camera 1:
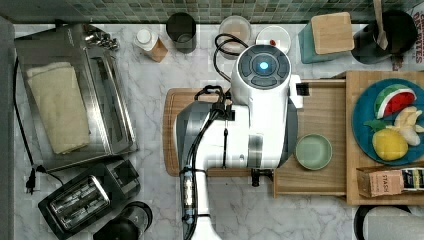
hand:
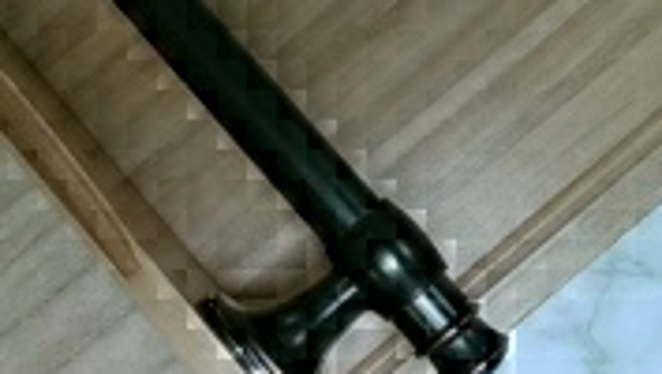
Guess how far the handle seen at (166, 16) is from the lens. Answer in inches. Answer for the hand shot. 13.8 in.
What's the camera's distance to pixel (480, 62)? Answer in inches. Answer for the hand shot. Roughly 16.7 in.
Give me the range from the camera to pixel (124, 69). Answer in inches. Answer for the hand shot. Looks like 16.5 in.
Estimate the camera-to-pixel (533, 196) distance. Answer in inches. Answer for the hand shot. Roughly 16.6 in.
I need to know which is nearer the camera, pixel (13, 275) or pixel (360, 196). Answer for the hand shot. Pixel (360, 196) sits closer.
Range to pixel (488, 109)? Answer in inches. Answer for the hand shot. I'd estimate 16.7 in.
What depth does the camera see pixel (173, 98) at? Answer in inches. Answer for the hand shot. 16.5 in or so.
